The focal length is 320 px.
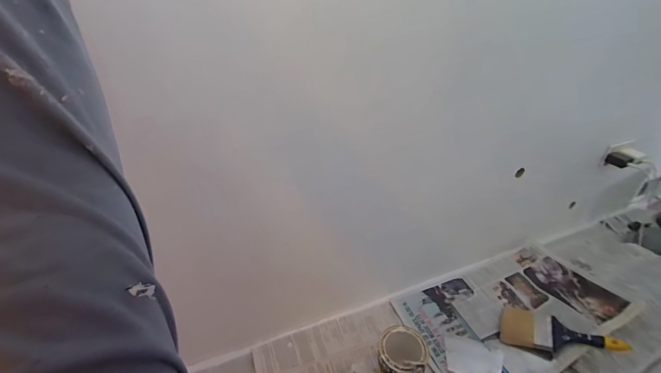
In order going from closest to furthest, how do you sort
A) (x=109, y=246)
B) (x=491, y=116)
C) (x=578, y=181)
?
1. (x=109, y=246)
2. (x=578, y=181)
3. (x=491, y=116)

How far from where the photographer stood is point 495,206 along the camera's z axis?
1200 millimetres

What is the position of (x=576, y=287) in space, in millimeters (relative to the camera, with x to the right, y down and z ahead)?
(672, 275, 871)

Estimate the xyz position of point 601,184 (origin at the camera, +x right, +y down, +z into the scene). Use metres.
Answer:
(0.860, -0.008, 1.015)

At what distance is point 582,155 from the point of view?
101.3cm

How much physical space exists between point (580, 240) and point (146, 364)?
52.80 inches

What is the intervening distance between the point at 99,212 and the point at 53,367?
7.5 centimetres

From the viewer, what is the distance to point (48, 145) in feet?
0.578

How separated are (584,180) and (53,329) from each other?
1.306 meters

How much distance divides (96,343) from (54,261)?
44 millimetres

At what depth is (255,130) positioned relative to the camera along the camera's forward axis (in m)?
0.786

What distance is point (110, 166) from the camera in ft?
0.675

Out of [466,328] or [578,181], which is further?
[578,181]

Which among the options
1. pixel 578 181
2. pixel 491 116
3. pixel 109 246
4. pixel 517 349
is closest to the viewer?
pixel 109 246

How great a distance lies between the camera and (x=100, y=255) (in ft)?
0.546

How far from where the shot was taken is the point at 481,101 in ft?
3.806

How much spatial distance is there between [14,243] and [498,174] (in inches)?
51.29

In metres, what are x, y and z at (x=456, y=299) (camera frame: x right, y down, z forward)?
(0.361, 0.322, 0.913)

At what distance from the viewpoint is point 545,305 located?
33.65 inches

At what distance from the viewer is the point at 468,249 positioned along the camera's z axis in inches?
43.90

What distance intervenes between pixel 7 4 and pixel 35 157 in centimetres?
9.6

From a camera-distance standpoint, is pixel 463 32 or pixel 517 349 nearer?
pixel 517 349

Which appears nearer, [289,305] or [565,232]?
[289,305]
